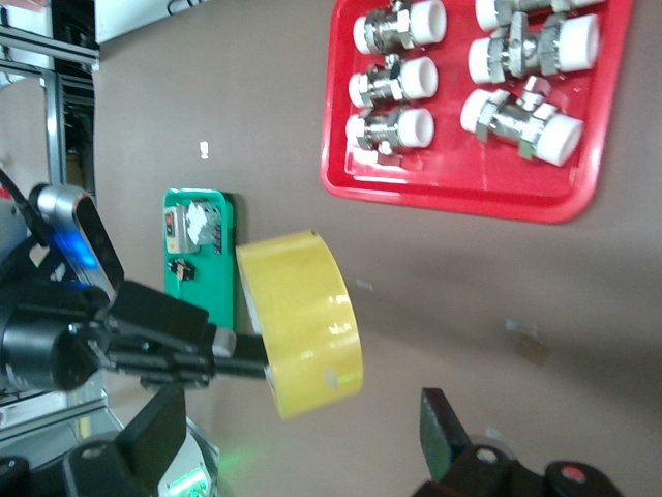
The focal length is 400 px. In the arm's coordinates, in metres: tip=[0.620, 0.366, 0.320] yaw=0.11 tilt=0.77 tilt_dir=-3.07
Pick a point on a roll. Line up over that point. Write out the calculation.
Roll: pixel (302, 319)
Where the gripper would land: (544, 286)
Offset right in the image ~ -0.083 m
Offset up in the image ~ 0.003 m
Image right, in the arm's axes = (cos(yaw), sin(yaw)) = (cos(0.11), sin(0.11)) = (0.994, 0.110)
Image up, in the arm's axes = (-sin(yaw), cos(yaw)) = (-0.110, 0.994)
Move = offset right * image right + offset up * image up = -0.083 * (0.994, 0.110) + 0.003 * (-0.110, 0.994) = (-0.083, -0.006) m
Target = tip + move = (0.620, 0.366) + (-0.083, -0.006) = (0.537, 0.360) m
Distance to move = sqrt((-0.083)**2 + (-0.006)**2) = 0.083 m
Lined up already (within 0.02 m)? 0.083 >= 0.02, so no
